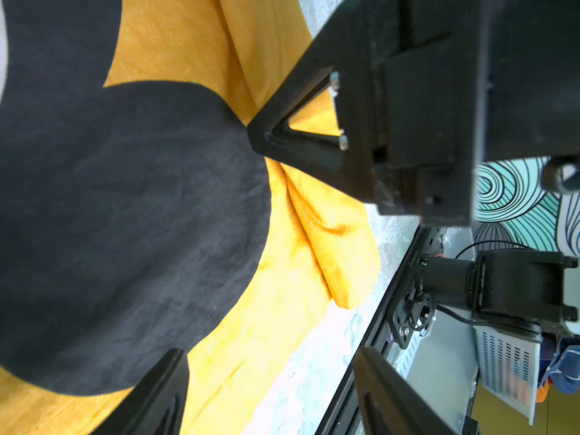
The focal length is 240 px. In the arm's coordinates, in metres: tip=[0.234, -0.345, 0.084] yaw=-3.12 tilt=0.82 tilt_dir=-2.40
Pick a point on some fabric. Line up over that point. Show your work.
Fabric: pixel (122, 239)
Spot straight below the gripper: (198, 308)
Error right in the picture ≈ -0.042 m
Error up in the picture ≈ 0.042 m
Picture right, in the arm's axes = (cos(yaw), sin(yaw)) = (cos(-3.12), sin(-3.12)) = (-1.000, -0.022)
Picture up, in the arm's axes = (-sin(yaw), cos(yaw)) = (0.022, -1.000)
Move = error right * picture right + error up * picture up = -0.042 * (-1.000, -0.022) + 0.042 * (0.022, -1.000) = (0.043, -0.041) m
New position = tip + move = (0.234, -0.345) + (0.043, -0.041) = (0.277, -0.386) m
Distance to move = sqrt(0.043^2 + (-0.041)^2) = 0.059 m
Lined up to begin with (within 0.02 m)? 0.059 >= 0.02, so no
